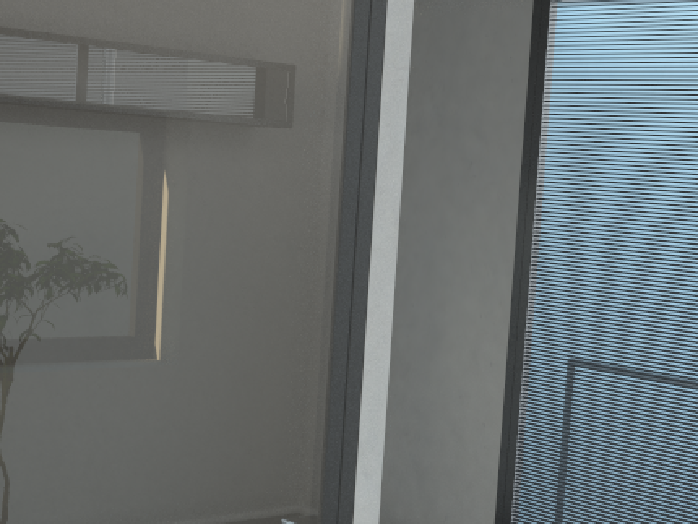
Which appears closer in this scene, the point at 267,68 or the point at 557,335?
the point at 267,68

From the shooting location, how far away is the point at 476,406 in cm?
658

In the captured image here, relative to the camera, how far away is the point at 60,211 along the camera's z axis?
1758 mm

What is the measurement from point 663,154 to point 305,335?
158 inches

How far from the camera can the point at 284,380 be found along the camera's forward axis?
6.56 ft

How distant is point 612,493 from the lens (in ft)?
19.6

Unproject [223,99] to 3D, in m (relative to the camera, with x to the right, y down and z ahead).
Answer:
(-0.16, -0.21, 1.89)

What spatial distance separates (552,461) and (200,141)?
15.1 ft

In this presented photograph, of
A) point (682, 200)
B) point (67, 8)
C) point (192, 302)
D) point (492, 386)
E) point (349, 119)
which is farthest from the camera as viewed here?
point (492, 386)

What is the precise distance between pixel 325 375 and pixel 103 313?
37cm

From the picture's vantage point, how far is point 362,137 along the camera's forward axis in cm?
204

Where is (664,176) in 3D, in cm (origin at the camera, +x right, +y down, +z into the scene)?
(128, -35, 578)

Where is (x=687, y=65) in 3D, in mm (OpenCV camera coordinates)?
(1354, -787, 5703)

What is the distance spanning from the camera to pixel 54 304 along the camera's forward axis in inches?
69.4

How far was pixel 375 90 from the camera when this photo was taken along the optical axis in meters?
2.05

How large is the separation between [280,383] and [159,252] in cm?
27

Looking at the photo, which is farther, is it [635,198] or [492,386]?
[492,386]

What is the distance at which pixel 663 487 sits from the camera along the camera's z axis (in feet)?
18.9

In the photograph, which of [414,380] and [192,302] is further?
[414,380]

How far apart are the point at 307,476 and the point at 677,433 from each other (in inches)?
155

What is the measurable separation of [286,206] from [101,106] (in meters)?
0.31

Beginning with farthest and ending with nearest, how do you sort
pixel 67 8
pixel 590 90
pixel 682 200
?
pixel 590 90 → pixel 682 200 → pixel 67 8

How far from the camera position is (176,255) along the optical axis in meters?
1.87
